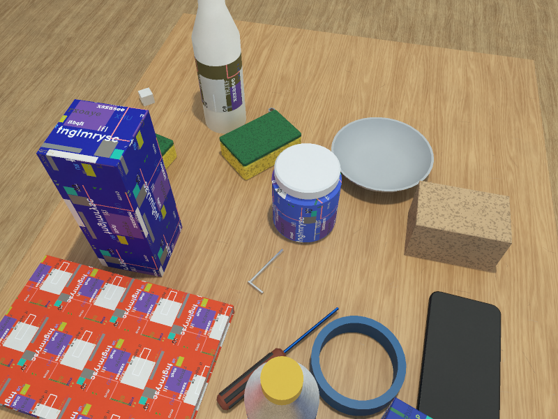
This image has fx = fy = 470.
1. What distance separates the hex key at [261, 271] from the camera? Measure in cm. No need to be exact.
54 cm
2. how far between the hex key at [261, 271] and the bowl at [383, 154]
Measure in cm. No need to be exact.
24 cm
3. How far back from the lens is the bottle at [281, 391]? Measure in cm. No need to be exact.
32 cm
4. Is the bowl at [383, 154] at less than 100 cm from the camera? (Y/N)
Y
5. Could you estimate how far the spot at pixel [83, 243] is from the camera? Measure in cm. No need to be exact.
57 cm
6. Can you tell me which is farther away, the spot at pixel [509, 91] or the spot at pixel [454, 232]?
the spot at pixel [509, 91]
